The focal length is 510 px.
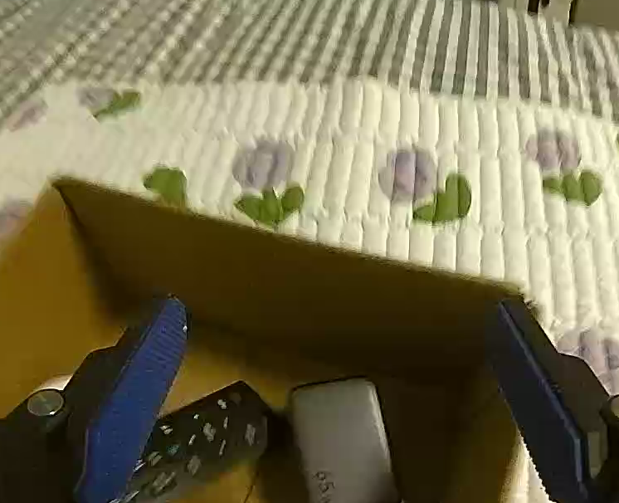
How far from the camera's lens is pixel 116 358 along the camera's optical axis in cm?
9.1

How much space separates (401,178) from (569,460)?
28.0 centimetres

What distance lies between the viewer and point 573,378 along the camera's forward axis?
84mm

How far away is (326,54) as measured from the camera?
42.0 cm

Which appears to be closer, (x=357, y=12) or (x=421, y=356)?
(x=421, y=356)

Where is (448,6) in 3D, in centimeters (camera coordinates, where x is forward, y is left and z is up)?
(45.7, -13.9, 24.3)

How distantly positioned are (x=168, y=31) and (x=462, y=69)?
29.1 cm

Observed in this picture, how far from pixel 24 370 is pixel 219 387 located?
105 mm

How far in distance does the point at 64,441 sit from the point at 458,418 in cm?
20.5

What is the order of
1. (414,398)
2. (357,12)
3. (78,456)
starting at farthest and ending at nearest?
(357,12) > (414,398) > (78,456)

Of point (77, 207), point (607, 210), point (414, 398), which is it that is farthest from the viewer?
point (607, 210)

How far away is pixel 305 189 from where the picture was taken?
33.9 cm

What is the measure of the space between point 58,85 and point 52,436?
441 mm

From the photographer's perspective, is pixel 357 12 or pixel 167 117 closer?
pixel 167 117

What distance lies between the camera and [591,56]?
405 millimetres

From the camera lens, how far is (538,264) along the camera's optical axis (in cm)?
28.9

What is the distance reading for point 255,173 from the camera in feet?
1.156

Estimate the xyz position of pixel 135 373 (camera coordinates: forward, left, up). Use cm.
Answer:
(9.1, 3.3, -2.4)

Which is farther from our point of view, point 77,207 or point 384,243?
point 384,243

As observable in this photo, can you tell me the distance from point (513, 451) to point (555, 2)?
175.9 centimetres

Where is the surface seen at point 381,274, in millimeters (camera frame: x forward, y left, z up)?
(189, -26, -9)

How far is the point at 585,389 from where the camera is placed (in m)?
0.080

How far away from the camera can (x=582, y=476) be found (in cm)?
6.7
